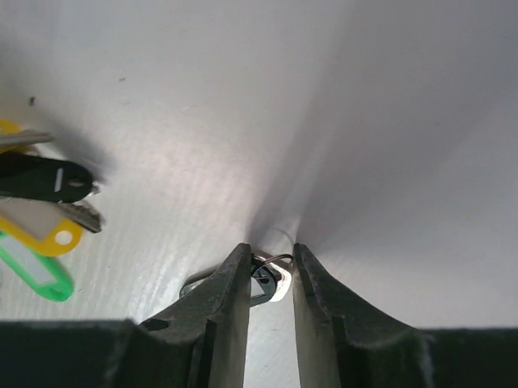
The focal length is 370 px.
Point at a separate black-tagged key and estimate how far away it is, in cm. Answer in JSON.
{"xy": [17, 176], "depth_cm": 13.2}
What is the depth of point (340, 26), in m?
0.110
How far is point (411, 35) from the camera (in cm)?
10.9
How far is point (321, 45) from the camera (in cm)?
11.4
